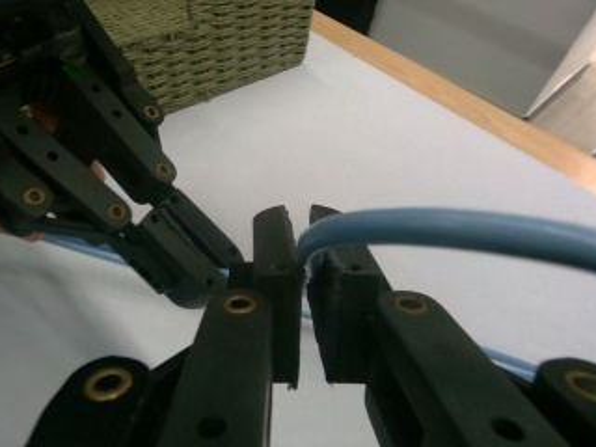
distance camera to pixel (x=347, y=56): 46.8 cm
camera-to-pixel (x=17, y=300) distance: 21.3 cm
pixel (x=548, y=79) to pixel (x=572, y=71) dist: 49.2 cm
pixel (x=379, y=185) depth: 33.1 cm
